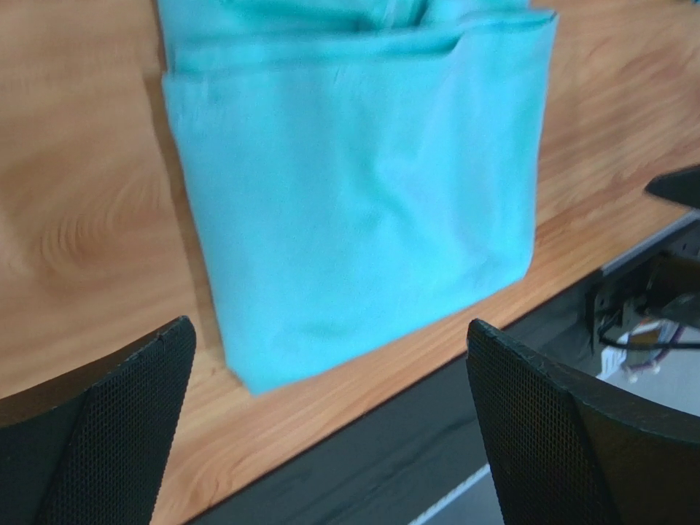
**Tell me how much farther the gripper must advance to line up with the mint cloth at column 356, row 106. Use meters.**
0.142

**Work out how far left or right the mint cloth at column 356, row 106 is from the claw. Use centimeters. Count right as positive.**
1.2

